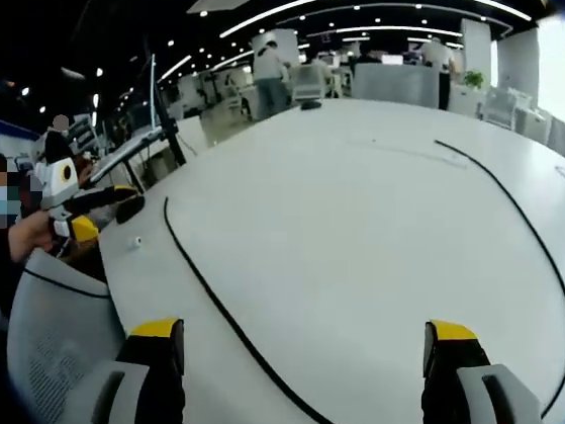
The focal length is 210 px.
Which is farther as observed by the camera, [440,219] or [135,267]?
[135,267]

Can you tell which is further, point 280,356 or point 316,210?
point 316,210

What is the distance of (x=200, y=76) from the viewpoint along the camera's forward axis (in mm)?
4692

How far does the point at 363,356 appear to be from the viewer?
0.14 m

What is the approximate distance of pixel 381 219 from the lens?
0.850 feet

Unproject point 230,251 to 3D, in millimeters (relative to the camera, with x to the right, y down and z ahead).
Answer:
(-69, 52, 275)

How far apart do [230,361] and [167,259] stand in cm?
19.6

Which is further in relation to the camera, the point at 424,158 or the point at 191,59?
the point at 191,59

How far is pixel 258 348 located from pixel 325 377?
0.07 meters

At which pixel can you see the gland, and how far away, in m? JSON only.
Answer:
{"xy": [136, 241], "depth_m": 0.343}

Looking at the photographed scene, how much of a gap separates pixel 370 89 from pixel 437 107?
1.167 ft

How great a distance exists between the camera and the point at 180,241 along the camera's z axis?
1.045 feet

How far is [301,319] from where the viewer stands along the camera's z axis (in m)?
0.18

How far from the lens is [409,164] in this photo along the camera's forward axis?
0.35 m

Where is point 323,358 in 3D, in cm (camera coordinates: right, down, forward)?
(3.3, 12.2, 14.5)

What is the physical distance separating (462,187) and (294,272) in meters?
0.31

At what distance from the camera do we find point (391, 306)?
0.546ft

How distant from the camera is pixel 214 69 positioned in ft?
15.96
